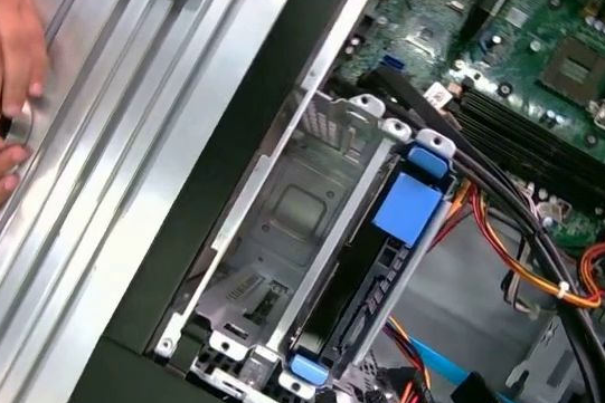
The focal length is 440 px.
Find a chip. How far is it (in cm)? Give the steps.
Position in the image: (578, 73)
Opposite edges: (567, 97), (593, 51)
Size in pixels = sqrt((593 - 567)^2 + (97 - 51)^2) = 53 px
Physical size: about 4.0 cm
Distance from the camera = focal length * physical size / size in pixels = 440 * 4.0 / 53 = 33.2 cm
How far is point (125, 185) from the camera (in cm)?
35.2
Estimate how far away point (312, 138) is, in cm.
34.2
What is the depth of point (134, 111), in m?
0.350
